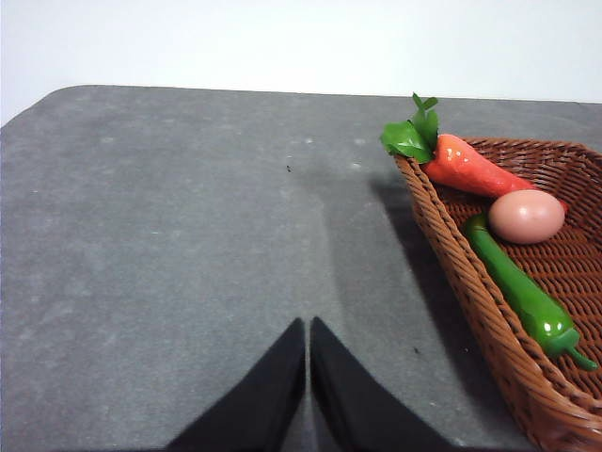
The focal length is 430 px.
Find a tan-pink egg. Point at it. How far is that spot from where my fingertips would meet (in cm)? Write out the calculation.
Where the fingertips would meet: at (311, 329), depth ≈ 12.3 cm
Tan-pink egg: at (526, 216), depth ≈ 33.4 cm
Forward = object depth - fingertip depth = 33.4 - 12.3 = 21.1 cm
Right of the fingertips ≈ 16.9 cm
Down from the fingertips ≈ -3.8 cm
Total distance = sqrt(forward^2 + right^2 + down^2) = sqrt(21.1^2 + 16.9^2 + (-3.8)^2) = 27.3 cm
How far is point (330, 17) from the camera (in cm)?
66.4
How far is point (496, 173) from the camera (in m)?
0.369
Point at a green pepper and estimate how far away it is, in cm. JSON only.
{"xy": [522, 297], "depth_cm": 25.8}
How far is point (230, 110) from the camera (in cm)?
62.5
